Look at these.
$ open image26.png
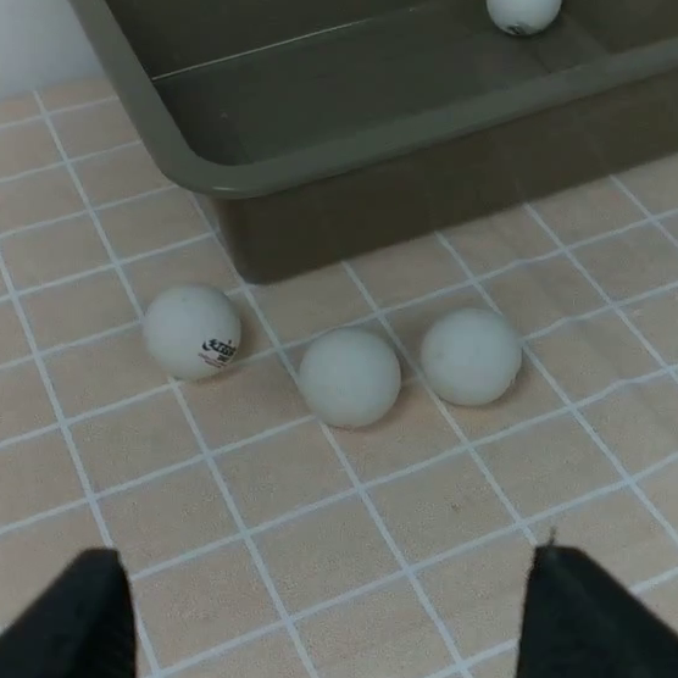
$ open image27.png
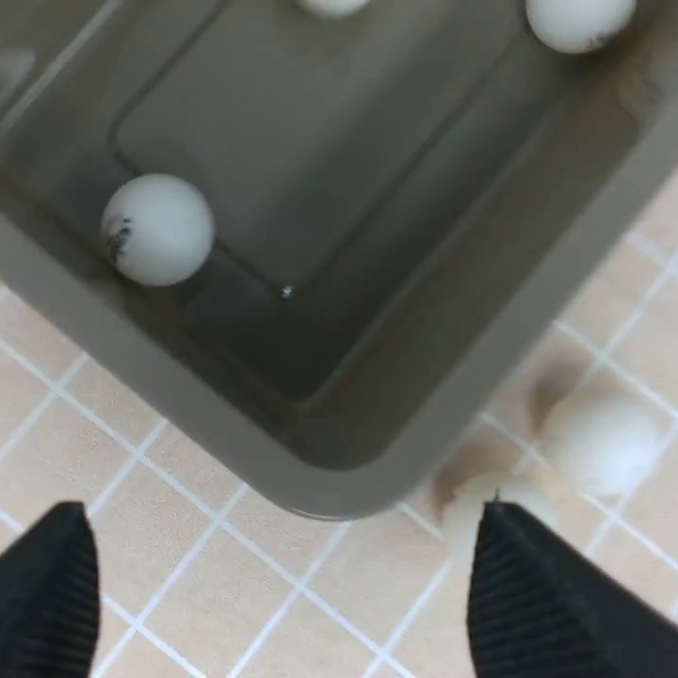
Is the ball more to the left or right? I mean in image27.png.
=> Left
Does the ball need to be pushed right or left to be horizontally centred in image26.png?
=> Left
